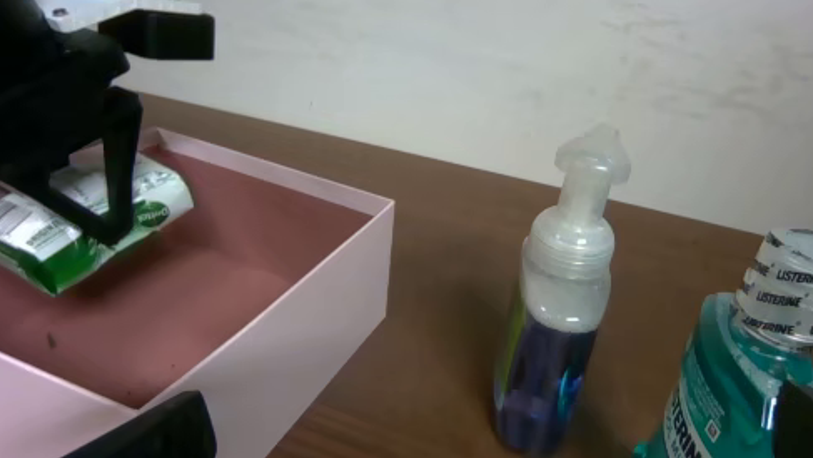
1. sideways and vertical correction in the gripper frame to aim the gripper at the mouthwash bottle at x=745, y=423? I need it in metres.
It's 0.090 m to the right and 0.063 m down in the gripper's frame.
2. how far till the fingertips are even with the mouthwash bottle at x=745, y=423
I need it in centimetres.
About 6.3 cm along the axis.
